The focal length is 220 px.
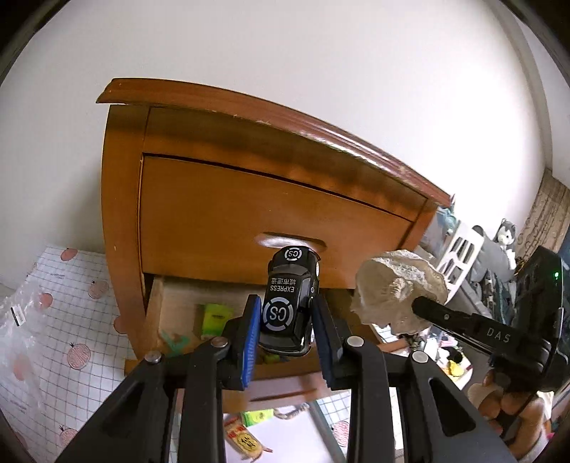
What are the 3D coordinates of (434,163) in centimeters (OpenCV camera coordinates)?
(62.8, -33.8, 70.8)

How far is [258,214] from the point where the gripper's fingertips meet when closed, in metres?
0.130

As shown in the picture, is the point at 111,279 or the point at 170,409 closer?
the point at 170,409

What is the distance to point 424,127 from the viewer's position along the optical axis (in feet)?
1.985

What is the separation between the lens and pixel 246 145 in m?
0.187

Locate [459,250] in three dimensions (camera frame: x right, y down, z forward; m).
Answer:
(0.698, 0.023, 0.664)

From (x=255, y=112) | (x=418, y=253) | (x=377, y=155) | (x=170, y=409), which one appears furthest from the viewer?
(x=418, y=253)

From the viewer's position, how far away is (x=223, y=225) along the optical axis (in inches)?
9.19

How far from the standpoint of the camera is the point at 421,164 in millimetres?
695

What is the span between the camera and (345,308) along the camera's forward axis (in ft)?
1.353

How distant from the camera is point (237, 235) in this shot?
24.5 centimetres

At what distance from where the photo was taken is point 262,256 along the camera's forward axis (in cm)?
27.1

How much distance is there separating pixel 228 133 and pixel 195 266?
0.160 meters

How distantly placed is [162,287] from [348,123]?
622 mm

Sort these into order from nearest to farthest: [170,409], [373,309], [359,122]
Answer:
[170,409]
[373,309]
[359,122]

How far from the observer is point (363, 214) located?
27.6cm

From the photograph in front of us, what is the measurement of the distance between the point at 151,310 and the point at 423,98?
0.953m

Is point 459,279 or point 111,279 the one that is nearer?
point 111,279

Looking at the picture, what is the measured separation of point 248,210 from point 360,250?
0.590 ft

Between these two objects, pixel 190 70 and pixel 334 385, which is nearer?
pixel 334 385

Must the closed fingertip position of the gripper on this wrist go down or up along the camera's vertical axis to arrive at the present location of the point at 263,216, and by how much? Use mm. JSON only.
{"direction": "up", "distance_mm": 66}

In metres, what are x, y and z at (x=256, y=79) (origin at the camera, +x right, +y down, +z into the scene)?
(-0.068, -0.410, 0.428)

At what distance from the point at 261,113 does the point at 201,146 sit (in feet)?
0.209

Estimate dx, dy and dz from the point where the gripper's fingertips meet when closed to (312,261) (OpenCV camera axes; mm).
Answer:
(18, -24, 1)

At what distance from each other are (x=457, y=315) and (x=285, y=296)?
0.489 feet

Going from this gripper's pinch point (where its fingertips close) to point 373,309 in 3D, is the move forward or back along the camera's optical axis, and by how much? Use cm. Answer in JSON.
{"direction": "forward", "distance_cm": 4.3}

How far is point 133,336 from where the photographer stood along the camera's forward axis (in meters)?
0.283
